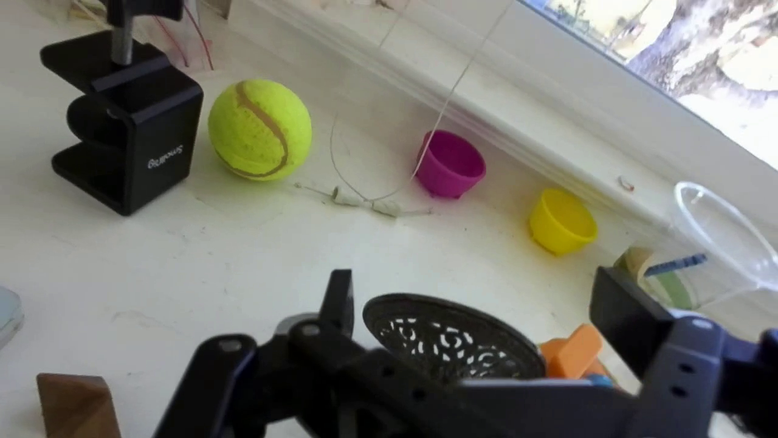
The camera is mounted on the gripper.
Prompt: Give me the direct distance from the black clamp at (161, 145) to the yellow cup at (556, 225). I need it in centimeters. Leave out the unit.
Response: 30.5

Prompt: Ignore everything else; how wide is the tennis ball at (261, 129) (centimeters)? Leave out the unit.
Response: 6.2

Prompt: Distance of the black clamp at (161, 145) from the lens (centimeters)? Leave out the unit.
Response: 22.9

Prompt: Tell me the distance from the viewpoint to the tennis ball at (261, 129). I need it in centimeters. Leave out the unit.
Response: 26.5

